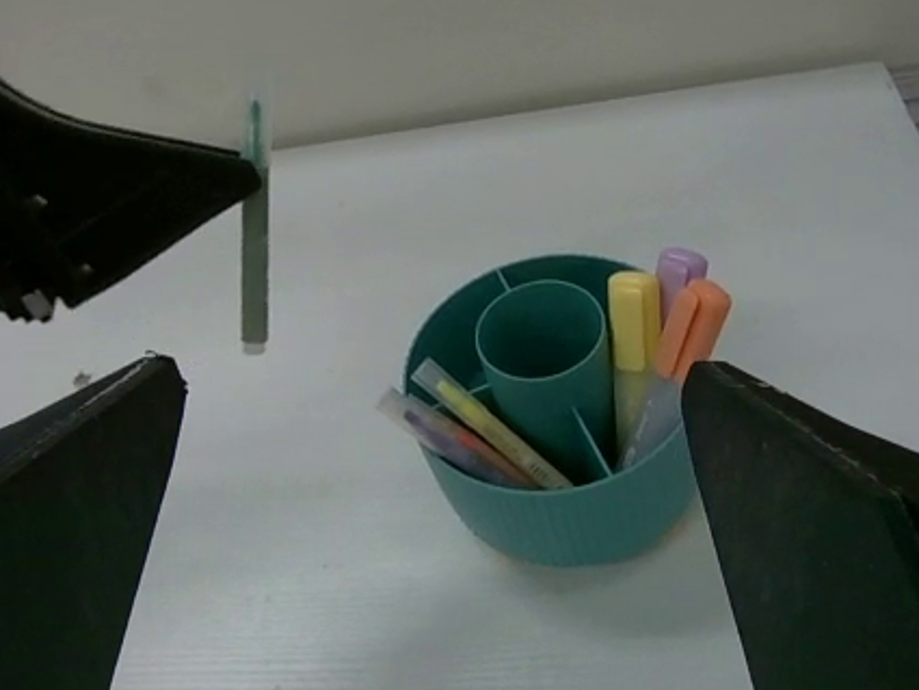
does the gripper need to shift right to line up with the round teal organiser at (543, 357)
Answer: Yes
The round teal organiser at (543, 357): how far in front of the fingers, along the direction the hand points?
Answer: 0.172 m
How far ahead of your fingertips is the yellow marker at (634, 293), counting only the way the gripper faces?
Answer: 0.161 m
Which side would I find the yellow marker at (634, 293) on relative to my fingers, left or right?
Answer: Right
